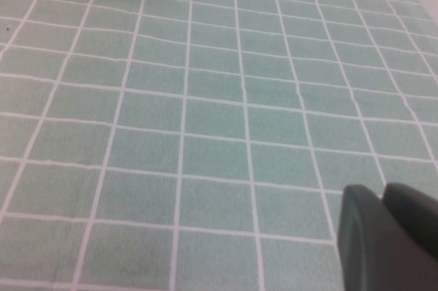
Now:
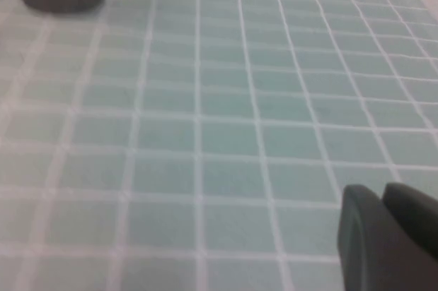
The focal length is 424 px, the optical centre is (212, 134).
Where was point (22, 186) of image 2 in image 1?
out of view
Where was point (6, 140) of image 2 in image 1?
out of view
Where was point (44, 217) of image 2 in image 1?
out of view
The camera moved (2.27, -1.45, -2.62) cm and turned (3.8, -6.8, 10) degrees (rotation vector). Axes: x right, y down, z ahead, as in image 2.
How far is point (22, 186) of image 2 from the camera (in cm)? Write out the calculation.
Same point in image 1: out of view, so can't triangulate
Depth ≈ 26.3 cm
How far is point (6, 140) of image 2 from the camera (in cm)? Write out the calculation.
Same point in image 1: out of view, so can't triangulate
Depth ≈ 28.8 cm
